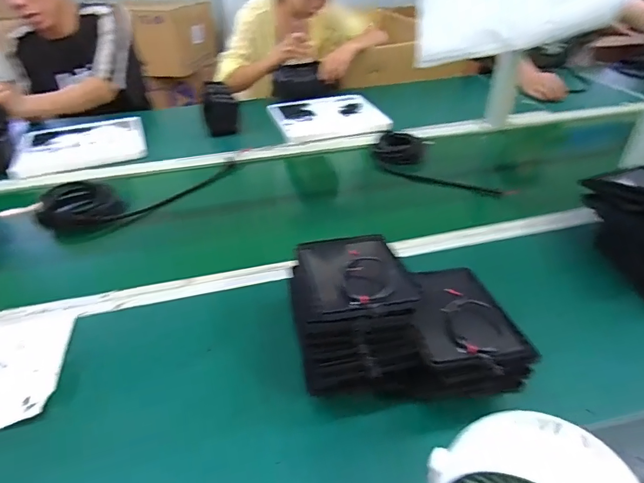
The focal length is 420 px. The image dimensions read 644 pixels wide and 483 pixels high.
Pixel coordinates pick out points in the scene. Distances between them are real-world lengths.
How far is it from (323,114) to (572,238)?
789 millimetres

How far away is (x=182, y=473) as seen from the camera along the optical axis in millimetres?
484

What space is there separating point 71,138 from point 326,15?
0.995 m

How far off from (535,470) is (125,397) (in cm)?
44.5

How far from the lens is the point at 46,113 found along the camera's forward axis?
115.9cm

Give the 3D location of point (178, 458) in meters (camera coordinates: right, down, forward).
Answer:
(-0.168, 0.252, 0.493)

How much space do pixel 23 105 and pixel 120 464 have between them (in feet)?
3.425

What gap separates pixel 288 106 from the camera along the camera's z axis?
1.285 m

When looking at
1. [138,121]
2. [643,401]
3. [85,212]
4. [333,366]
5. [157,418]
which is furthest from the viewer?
[138,121]

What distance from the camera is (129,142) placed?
1152 millimetres

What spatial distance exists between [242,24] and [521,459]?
1502 millimetres

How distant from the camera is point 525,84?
1.540 m

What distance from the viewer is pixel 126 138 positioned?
1.166 metres

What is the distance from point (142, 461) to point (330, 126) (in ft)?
3.116

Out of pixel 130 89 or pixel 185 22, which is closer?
pixel 130 89

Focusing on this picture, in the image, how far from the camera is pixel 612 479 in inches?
12.19

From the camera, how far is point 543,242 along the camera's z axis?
683 mm

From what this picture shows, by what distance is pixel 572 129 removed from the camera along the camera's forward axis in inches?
70.21

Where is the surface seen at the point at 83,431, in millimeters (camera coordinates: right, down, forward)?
(-272, 217, 483)

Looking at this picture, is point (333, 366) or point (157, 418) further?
point (157, 418)

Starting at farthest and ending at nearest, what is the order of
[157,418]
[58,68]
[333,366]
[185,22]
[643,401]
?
[185,22] > [58,68] > [643,401] > [157,418] > [333,366]

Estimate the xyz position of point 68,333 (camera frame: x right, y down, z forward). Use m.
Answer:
(-0.351, 0.127, 0.586)

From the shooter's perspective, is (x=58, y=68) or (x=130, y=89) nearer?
(x=130, y=89)
